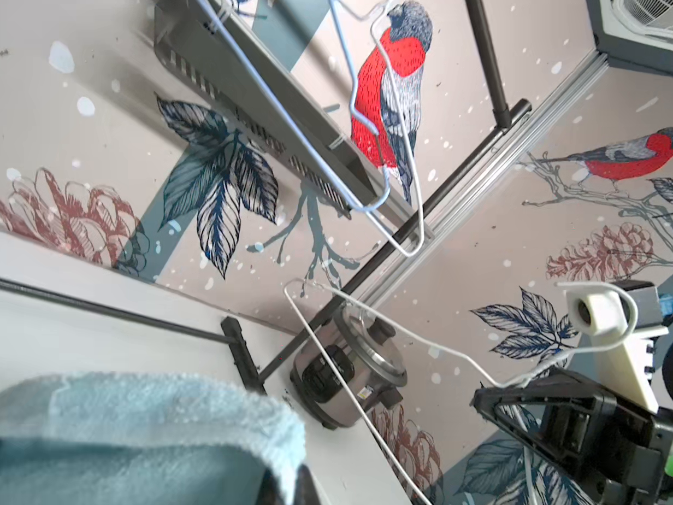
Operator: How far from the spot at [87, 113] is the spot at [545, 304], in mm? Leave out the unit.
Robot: 897
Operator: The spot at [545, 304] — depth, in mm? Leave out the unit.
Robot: 825
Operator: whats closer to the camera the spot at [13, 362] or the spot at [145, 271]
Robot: spot at [13, 362]
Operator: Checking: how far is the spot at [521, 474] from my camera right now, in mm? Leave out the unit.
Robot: 751
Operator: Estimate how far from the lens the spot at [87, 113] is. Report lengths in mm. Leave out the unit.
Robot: 496
